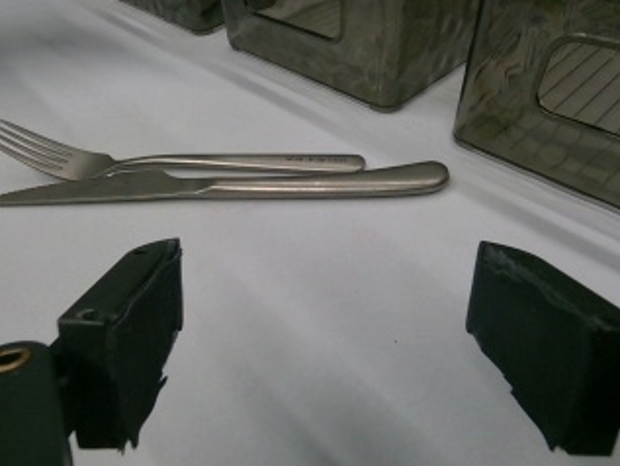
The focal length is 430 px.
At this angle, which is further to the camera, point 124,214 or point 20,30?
point 20,30

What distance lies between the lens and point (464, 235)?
0.567 ft

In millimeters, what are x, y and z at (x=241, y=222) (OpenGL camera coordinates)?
(-30, 5, -185)

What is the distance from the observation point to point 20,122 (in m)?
0.258

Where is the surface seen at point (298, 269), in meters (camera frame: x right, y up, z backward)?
(-0.005, -0.014, -0.166)

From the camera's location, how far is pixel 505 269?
8.6 centimetres

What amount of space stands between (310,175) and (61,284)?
0.384 feet

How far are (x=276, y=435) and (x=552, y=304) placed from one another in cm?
8.6

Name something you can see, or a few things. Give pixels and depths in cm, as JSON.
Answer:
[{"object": "bins", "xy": [583, 98], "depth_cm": 23.3}]

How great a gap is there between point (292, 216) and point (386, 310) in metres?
0.060

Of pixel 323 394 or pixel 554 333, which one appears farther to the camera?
pixel 323 394

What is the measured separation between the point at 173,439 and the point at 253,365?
32mm

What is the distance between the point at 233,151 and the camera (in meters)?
0.222

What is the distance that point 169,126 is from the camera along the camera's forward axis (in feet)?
0.794

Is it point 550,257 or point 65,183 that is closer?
point 550,257

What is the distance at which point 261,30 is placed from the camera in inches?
10.66

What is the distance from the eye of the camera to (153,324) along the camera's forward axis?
75mm

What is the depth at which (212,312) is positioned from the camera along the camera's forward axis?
15.4cm
